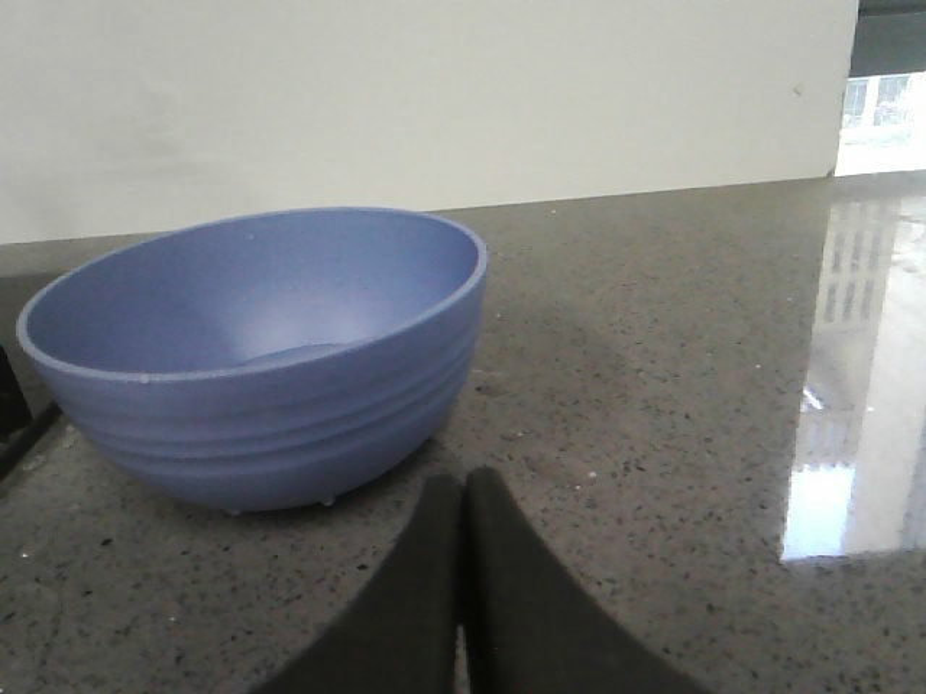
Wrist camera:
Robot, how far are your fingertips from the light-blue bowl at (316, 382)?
7.7 cm
